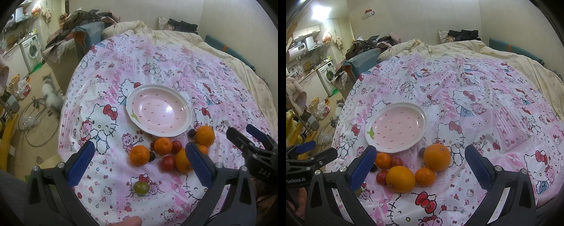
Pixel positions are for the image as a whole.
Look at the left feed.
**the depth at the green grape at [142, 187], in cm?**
16.8 cm

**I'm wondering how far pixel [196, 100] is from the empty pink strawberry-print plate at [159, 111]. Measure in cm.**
15.6 cm

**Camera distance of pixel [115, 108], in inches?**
11.3 in

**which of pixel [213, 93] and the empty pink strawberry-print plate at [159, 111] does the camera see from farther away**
pixel [213, 93]

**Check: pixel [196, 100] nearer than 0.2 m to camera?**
no

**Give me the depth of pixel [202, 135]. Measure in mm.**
245 mm

